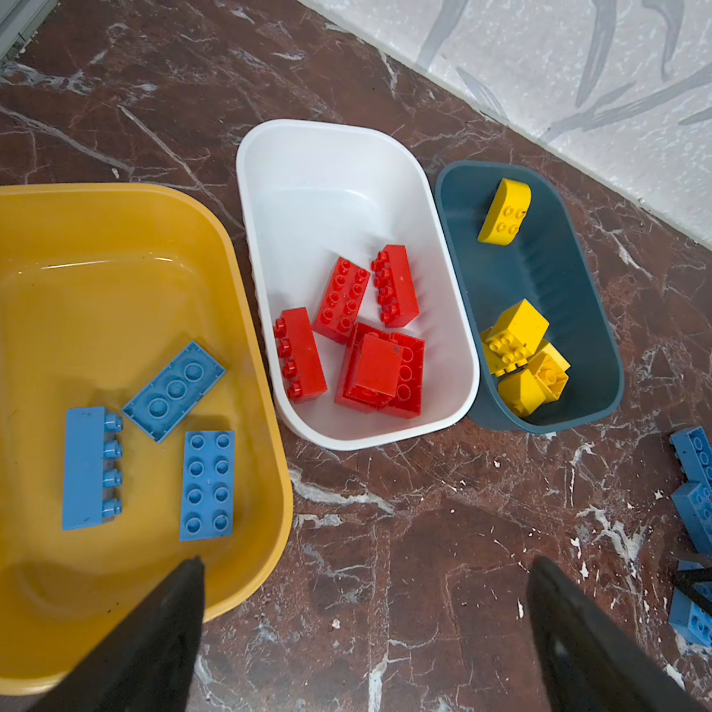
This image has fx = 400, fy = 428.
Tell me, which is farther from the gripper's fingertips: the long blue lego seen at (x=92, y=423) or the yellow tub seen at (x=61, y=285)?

yellow tub

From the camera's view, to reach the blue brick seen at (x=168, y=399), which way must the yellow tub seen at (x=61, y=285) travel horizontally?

right

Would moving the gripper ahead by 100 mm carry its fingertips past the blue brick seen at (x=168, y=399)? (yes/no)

no

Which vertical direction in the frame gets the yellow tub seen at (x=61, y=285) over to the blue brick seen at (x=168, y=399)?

down

